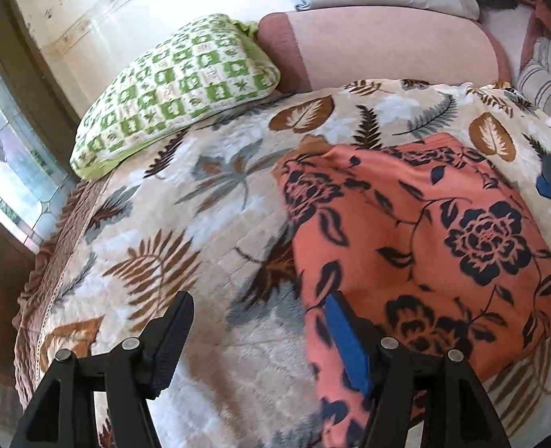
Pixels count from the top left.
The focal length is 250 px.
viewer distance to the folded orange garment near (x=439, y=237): 15.6 centimeters
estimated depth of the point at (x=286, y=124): 41.2 centimeters
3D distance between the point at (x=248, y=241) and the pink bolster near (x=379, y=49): 56.3 centimeters
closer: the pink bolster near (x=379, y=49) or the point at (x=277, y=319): the point at (x=277, y=319)
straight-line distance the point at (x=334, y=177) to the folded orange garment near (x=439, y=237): 10.0 centimeters
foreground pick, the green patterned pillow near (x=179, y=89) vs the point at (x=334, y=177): the point at (x=334, y=177)
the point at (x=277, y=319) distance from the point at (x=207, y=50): 49.6 centimeters
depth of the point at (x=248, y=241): 26.0 centimeters
